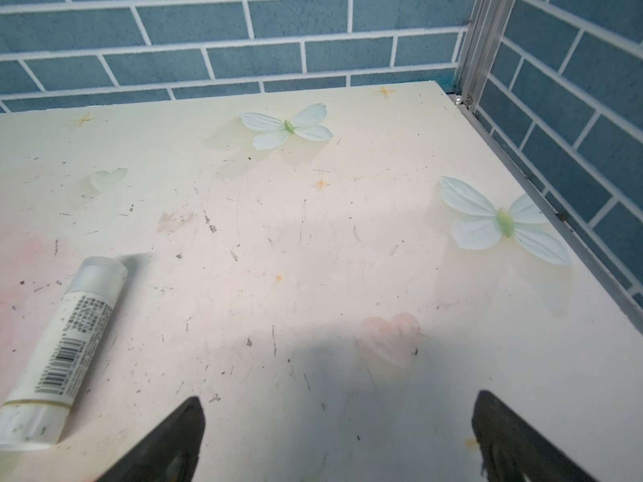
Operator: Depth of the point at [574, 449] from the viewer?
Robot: Approx. 12.5 cm
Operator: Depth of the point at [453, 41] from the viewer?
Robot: Approx. 37.5 cm
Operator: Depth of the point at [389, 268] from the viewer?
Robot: Approx. 19.6 cm
